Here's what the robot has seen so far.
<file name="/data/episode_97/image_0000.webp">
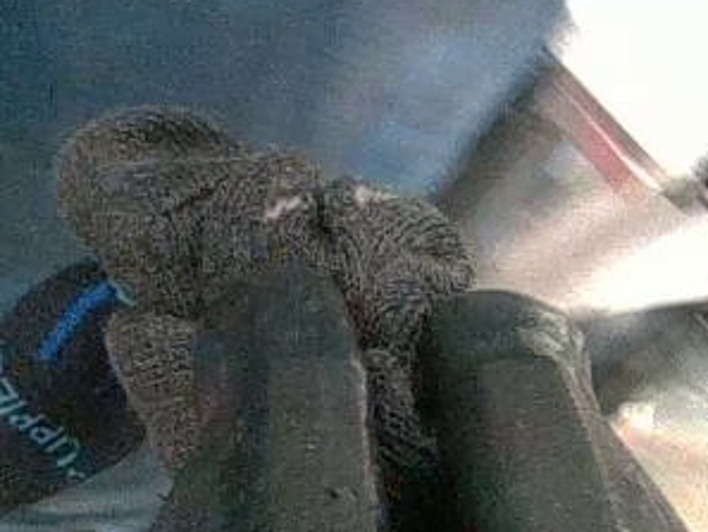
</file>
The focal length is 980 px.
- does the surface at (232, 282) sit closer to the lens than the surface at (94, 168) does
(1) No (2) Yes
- 2
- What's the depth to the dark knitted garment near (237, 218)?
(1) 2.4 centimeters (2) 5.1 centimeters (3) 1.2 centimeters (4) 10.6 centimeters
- 4
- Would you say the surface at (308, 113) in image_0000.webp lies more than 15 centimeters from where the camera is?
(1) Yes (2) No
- 1
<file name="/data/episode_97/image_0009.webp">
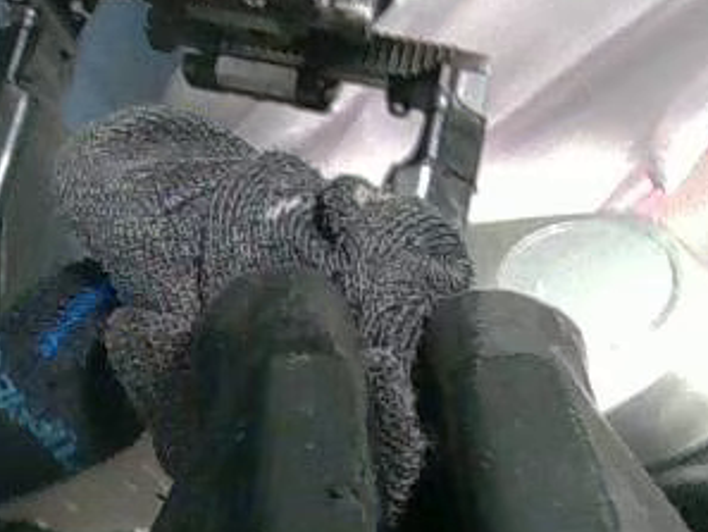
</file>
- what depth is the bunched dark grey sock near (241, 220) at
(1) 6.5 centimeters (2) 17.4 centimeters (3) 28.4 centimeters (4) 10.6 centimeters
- 4
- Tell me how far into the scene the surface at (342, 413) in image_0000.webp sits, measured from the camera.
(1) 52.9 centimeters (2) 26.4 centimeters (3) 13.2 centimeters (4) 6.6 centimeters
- 4
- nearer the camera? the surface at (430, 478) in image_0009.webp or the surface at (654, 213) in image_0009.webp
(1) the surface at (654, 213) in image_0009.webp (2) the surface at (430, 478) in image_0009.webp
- 2
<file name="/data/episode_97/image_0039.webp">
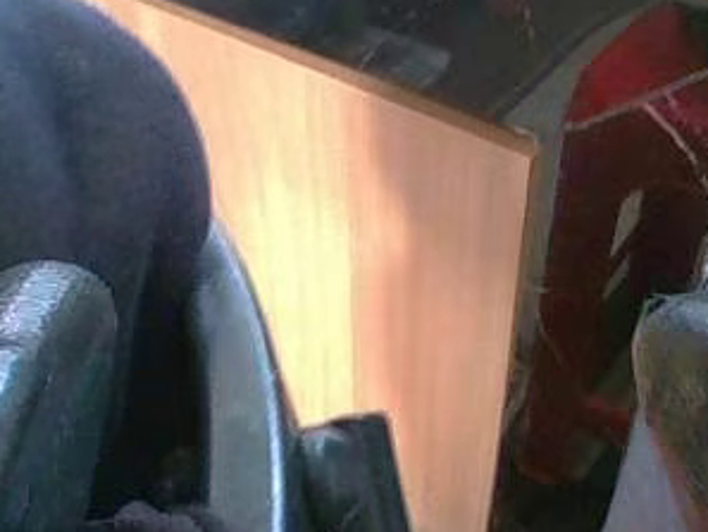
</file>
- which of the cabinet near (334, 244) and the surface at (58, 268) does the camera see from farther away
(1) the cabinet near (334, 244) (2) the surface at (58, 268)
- 1
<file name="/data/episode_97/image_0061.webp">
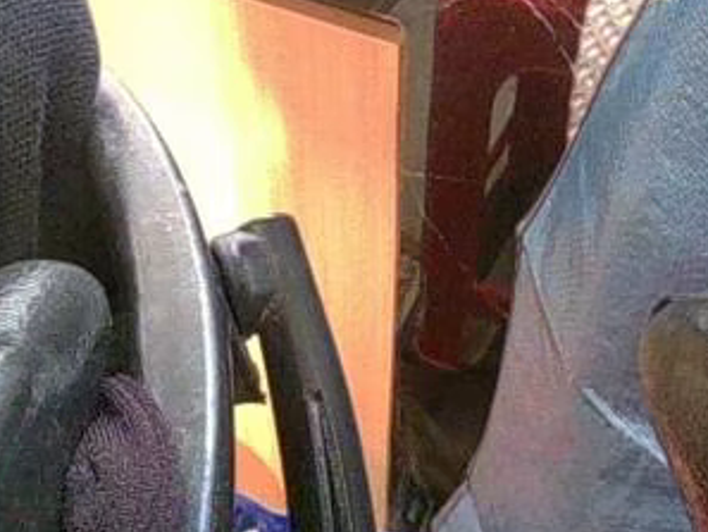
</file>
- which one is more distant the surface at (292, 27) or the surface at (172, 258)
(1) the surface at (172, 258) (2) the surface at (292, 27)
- 2
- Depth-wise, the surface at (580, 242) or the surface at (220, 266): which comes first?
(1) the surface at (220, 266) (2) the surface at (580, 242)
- 1
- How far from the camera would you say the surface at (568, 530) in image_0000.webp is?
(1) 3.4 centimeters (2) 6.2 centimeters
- 2
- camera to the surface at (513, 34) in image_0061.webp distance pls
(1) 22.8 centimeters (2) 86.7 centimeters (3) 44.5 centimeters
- 3
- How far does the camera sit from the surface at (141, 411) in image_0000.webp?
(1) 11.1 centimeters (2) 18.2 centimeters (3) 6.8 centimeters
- 1
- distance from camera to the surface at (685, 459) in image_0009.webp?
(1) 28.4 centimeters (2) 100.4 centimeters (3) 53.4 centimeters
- 1
